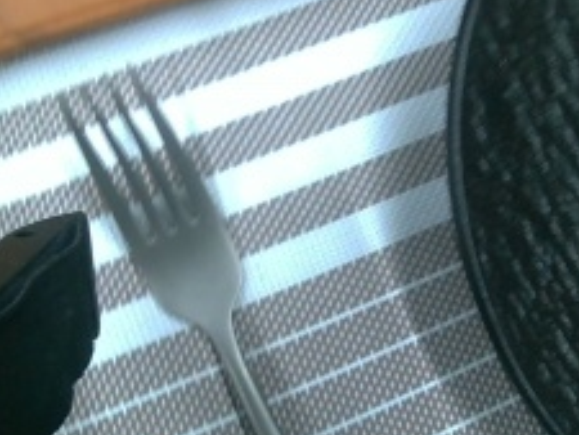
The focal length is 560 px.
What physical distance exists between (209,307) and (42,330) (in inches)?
2.64

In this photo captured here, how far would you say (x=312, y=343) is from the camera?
5.70 inches

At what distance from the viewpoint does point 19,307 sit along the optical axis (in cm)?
7.0

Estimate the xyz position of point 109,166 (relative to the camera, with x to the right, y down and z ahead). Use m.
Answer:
(-0.046, -0.013, 0.142)

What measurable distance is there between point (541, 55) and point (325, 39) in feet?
0.179

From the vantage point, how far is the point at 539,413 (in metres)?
0.127

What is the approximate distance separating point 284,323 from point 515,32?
91 mm

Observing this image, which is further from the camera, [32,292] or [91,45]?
[91,45]

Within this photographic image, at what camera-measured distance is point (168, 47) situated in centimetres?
14.5

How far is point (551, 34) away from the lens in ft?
0.448

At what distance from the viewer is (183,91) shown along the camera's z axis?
0.145 metres

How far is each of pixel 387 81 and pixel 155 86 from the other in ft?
0.202

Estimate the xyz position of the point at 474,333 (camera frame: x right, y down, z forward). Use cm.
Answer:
(4.9, 3.1, 14.9)

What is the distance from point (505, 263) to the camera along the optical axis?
130 mm

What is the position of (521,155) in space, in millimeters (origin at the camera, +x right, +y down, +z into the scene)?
(56, -15, 135)

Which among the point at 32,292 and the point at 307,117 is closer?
the point at 32,292

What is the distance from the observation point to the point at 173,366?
0.142 m

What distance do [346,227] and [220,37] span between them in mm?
60

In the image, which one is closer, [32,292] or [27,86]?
[32,292]

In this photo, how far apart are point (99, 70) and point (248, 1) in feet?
0.142

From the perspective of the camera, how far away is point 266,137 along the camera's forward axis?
14.6 cm
